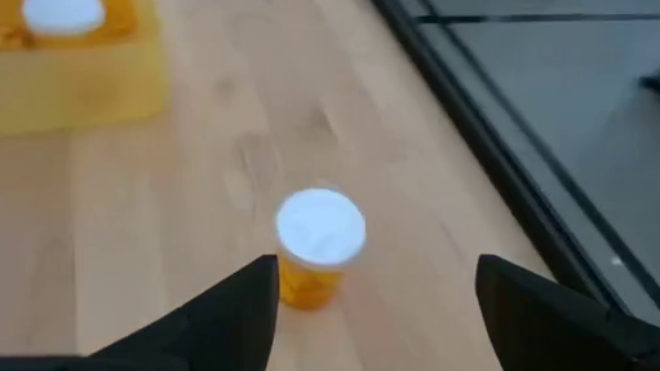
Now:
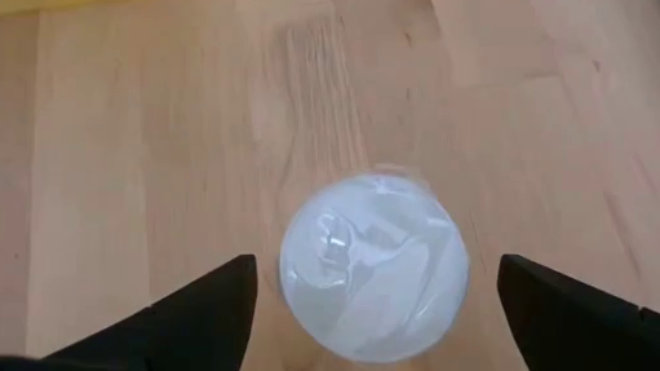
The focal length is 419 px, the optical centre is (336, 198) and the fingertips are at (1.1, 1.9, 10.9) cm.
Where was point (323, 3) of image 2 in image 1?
[263, 123]
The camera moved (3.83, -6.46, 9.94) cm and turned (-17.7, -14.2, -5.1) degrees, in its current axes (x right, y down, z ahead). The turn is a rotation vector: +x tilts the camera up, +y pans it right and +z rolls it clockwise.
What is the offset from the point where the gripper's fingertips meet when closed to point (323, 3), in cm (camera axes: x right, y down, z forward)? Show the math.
Match in image 1: (263, 123)
Lens distortion: small
Without the rotation = (263, 123) rotated by (17.7, 14.2, 5.1) degrees = (380, -24)
Shift in x = 380 - 323 = 57 px
Pixels from centre = 380 - 336 = 44 px
Depth = (focal length · move right - pixels from centre · move ahead) / shift = (419 · 3.83 - 44 · 9.94) / 57 = (1604.77 - 437.36) / 57 = 1167.41 / 57 = 20.5 cm
Right of the camera = (x - centre x) · depth / focal length = (323 - 336) · 20.5 / 419 = -0.6 cm
Down from the camera = (y - centre y) · depth / focal length = (3 - 198) · 20.5 / 419 = -9.5 cm
Offset = (right, down, depth) - fingertips = (-0.6, -9.5, 20.5) - (1.1, 1.9, 10.9) = (-1.7, -11.4, 9.6) cm
Between the fingers? no
